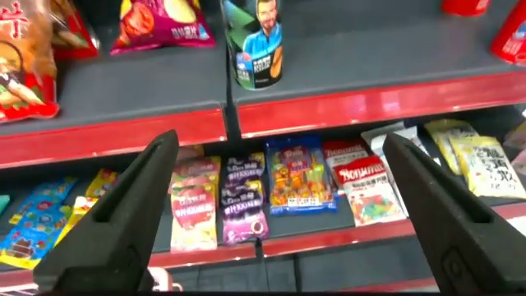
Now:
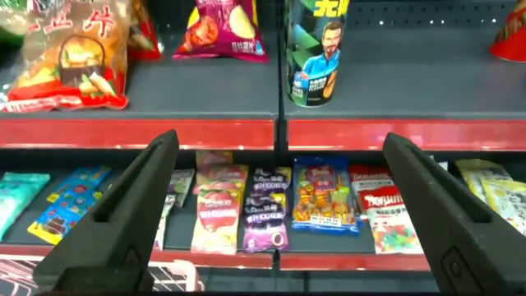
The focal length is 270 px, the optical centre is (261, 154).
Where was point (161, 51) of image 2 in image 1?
[97, 47]
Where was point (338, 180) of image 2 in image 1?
[312, 159]
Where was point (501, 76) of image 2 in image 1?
[453, 33]
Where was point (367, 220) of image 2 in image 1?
[345, 195]
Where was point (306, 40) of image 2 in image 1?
[240, 17]
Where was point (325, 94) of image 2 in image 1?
[273, 74]
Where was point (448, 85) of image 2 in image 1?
[401, 49]
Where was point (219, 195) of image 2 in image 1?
[192, 191]
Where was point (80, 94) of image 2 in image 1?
[2, 107]
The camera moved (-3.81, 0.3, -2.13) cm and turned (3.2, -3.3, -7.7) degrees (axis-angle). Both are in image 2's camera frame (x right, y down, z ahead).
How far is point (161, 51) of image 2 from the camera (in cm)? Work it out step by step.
In image 1: (97, 47)
Lens distortion: small
Without the rotation = (97, 47) rotated by (-3.2, 3.3, 7.7) degrees = (135, 48)
Disparity in x = 135 − 161 = -26 px
Pixels from centre = 135 − 261 = -126 px
Depth = (focal length × move right − pixels from centre × move ahead) / disparity = (270 × (-3.81) − (-126) × (-2.13)) / (-26) = (-1028.7 − 268.38) / (-26) = -1297.08 / (-26) = 49.9 cm
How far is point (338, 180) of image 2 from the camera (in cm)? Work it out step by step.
In image 1: (312, 159)
Lens distortion: small
Without the rotation = (312, 159) rotated by (-3.2, 3.3, 7.7) degrees = (326, 182)
Disparity in x = 326 − 338 = -12 px
Pixels from centre = 326 − 261 = 65 px
Depth = (focal length × move right − pixels from centre × move ahead) / disparity = (270 × (-3.81) − 65 × (-2.13)) / (-12) = (-1028.7 − (-138.45)) / (-12) = -890.25 / (-12) = 74.2 cm
